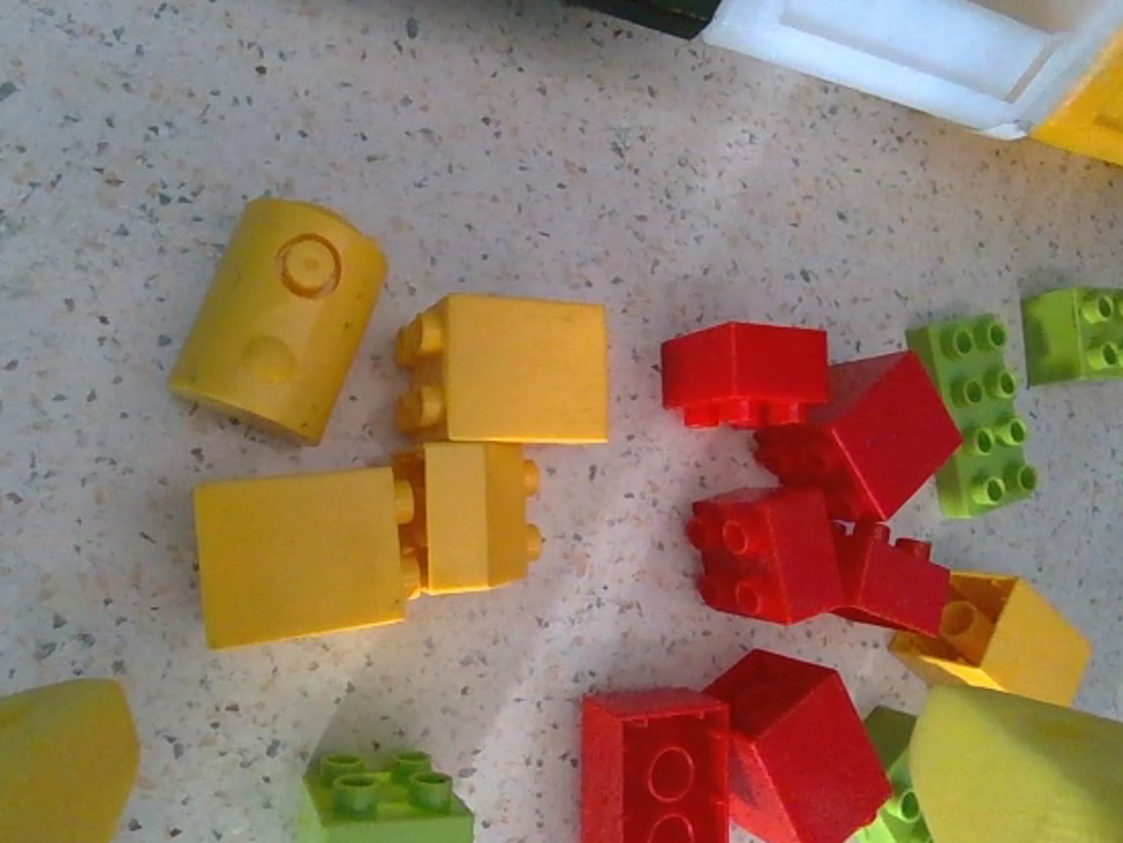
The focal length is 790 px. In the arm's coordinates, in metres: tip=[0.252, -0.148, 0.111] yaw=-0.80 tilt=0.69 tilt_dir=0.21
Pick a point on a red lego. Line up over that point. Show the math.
Red lego: pixel (656, 821)
Spot straight below the gripper: (378, 637)
Gap right in the image ≈ 0.070 m
Gap up in the image ≈ -0.048 m
Image right, in the arm's axes = (cos(yaw), sin(yaw)) = (cos(-0.80), sin(-0.80)) = (0.697, -0.717)
Image up, in the arm's axes = (-sin(yaw), cos(yaw)) = (0.717, 0.697)
Move = gap right × image right + gap up × image up = 0.070 × (0.697, -0.717) + (-0.048) × (0.717, 0.697) = (0.014, -0.084) m
Goal = tip + move = (0.252, -0.148) + (0.014, -0.084) = (0.266, -0.232) m
Distance to move = √(0.014² + (-0.084)²) = 0.085 m
Lined up to begin with (within 0.02 m)? 0.085 ≥ 0.02, so no
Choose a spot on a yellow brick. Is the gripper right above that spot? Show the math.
Yellow brick: pixel (506, 368)
Spot straight below the gripper: (378, 637)
Gap right in the image ≈ 0.026 m
Gap up in the image ≈ 0.056 m
Image right, in the arm's axes = (cos(yaw), sin(yaw)) = (cos(-0.80), sin(-0.80)) = (0.697, -0.717)
Image up, in the arm's axes = (-sin(yaw), cos(yaw)) = (0.717, 0.697)
Move = gap right × image right + gap up × image up = 0.026 × (0.697, -0.717) + 0.056 × (0.717, 0.697) = (0.058, 0.020) m
Goal = tip + move = (0.252, -0.148) + (0.058, 0.020) = (0.310, -0.128) m
Distance to move = √(0.058² + 0.020²) = 0.061 m
Lined up (within 0.02 m)? 0.061 ≥ 0.02, so no
